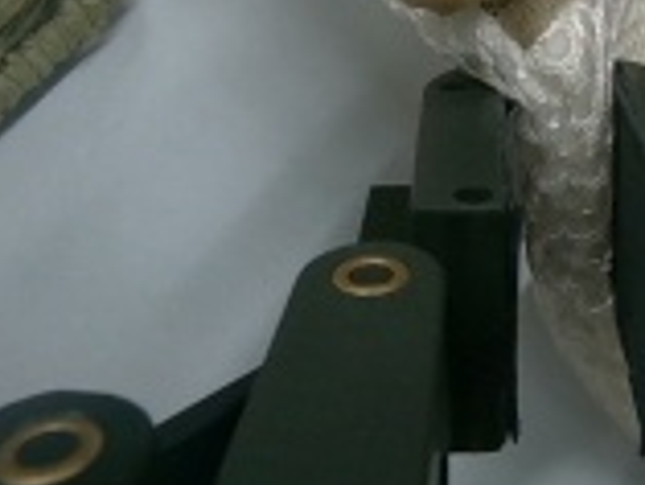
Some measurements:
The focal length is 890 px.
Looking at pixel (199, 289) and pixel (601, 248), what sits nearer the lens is pixel (601, 248).
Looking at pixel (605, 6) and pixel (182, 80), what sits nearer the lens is pixel (605, 6).
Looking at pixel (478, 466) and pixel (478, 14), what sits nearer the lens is pixel (478, 14).
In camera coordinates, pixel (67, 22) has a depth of 5.3 inches.
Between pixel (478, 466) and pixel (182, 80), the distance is 2.8 inches.
